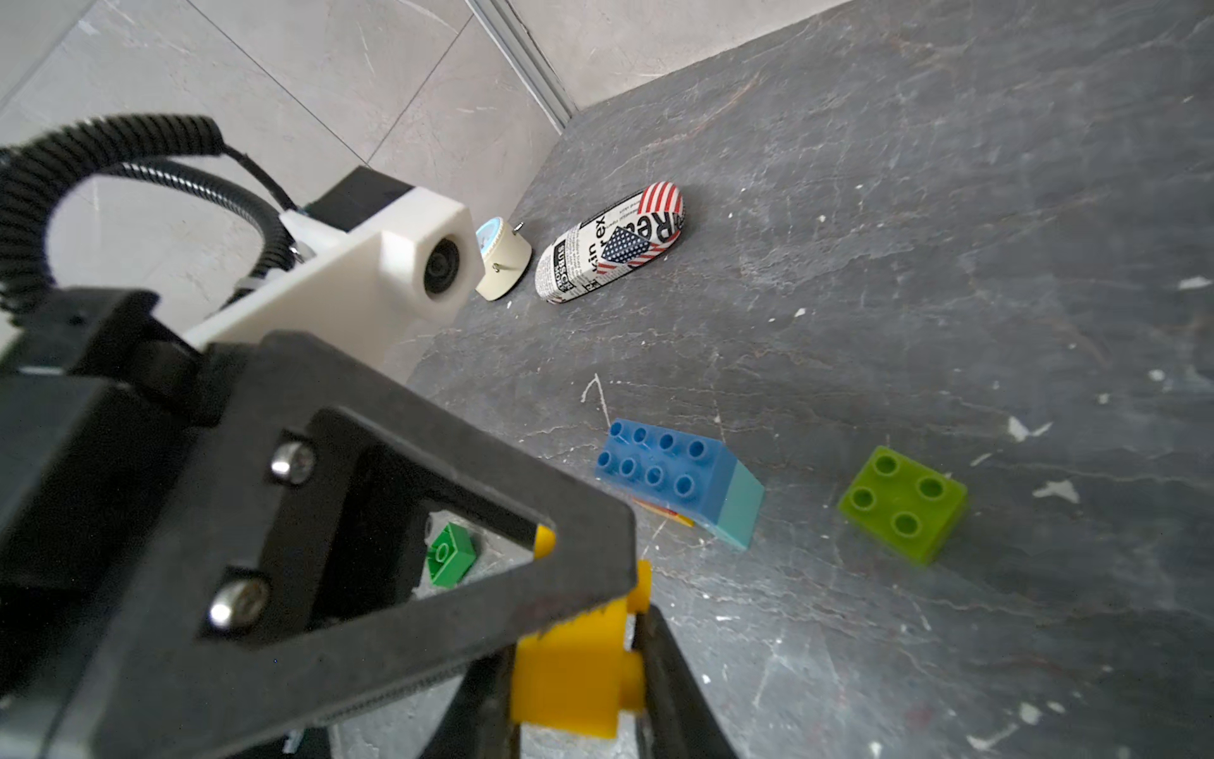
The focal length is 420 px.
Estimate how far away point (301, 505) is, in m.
0.073
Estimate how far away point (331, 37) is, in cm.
53.0
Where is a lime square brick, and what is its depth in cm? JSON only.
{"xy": [904, 501], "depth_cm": 16.7}
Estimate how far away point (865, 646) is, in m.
0.169
